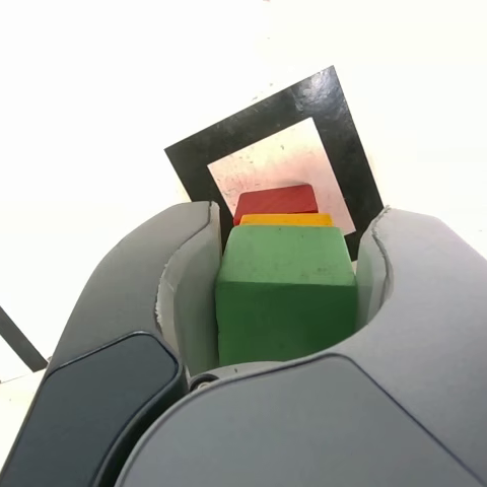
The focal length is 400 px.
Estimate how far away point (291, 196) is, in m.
0.208
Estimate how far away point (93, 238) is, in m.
0.253
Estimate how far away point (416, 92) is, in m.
0.192
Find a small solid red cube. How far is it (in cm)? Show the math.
Pixel: (290, 200)
Edges: (236, 209), (313, 197)
Size in pixels = sqrt((313 - 236)^2 + (209 - 197)^2) = 78 px
True size: about 4.0 cm
Depth = focal length * true size / size in pixels = 400 * 4.0 / 78 = 20.5 cm
